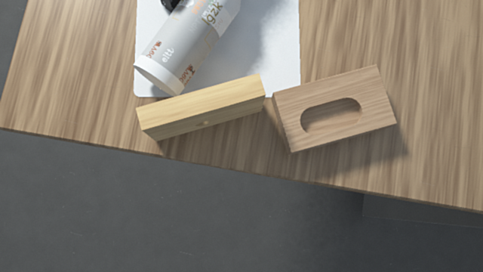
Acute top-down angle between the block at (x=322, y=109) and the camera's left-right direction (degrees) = 16°
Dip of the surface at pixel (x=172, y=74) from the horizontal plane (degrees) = 38°
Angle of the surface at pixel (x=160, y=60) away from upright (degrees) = 89°
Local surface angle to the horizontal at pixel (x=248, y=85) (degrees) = 0°
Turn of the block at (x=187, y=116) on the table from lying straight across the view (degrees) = 17°
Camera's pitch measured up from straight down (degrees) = 9°
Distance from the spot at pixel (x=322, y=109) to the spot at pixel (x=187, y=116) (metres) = 0.18 m
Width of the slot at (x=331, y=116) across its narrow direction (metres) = 0.04 m
